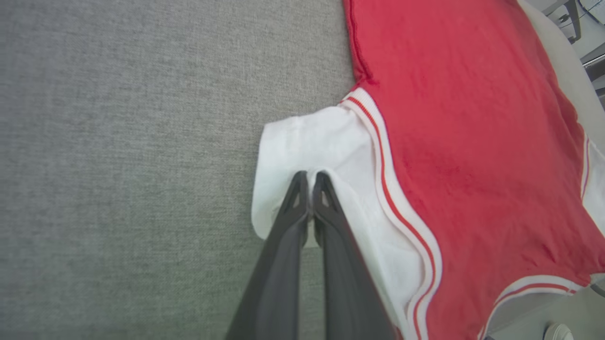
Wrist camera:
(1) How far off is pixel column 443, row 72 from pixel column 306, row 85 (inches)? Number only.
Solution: 5.0
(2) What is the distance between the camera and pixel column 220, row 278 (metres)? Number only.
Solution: 0.108
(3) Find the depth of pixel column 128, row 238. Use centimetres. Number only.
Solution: 9.7
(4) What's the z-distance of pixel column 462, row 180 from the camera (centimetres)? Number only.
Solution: 17.3
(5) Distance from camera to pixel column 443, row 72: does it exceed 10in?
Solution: no
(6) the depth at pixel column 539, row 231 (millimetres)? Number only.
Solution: 200
